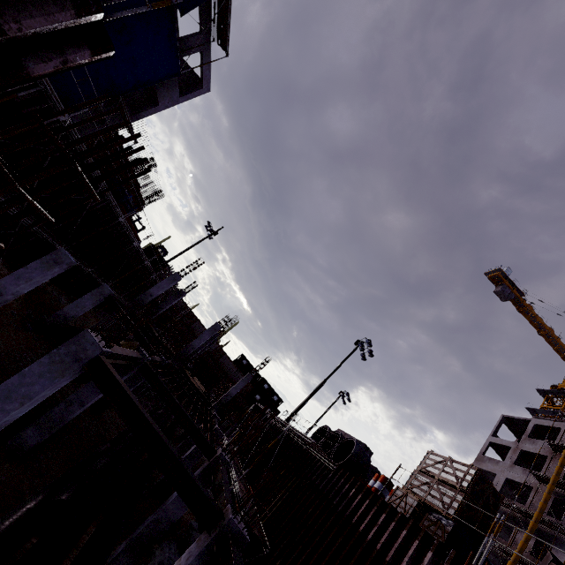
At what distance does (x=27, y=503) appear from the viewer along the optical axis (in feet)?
19.2

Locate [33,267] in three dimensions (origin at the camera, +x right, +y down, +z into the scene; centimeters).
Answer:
(-939, -55, 1068)

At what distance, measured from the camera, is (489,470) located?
33.9m

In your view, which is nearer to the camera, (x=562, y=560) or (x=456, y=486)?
(x=456, y=486)

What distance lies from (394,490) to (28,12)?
49.0 feet

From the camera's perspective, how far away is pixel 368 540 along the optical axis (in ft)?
28.1

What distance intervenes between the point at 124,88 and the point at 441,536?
82.1 ft

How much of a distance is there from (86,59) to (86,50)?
123 mm

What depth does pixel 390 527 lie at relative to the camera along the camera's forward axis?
8406 mm

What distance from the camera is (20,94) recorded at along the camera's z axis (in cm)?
1071

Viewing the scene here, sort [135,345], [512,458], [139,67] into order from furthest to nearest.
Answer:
[512,458] → [135,345] → [139,67]

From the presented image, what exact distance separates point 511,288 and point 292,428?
54791mm

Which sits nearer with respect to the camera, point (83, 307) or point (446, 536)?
point (446, 536)

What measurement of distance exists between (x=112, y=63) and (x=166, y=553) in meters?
21.9

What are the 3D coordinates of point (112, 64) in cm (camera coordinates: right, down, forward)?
(-917, -1179, 1525)

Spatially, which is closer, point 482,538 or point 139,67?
point 482,538

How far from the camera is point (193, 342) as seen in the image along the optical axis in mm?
20688

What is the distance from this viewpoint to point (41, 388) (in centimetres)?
566

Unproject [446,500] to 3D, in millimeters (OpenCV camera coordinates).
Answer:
(5199, 6937, 8969)

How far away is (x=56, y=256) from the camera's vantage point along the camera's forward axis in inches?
432

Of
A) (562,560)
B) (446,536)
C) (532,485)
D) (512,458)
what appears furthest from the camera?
(512,458)

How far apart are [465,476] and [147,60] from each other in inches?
966

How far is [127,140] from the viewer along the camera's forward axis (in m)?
2.29
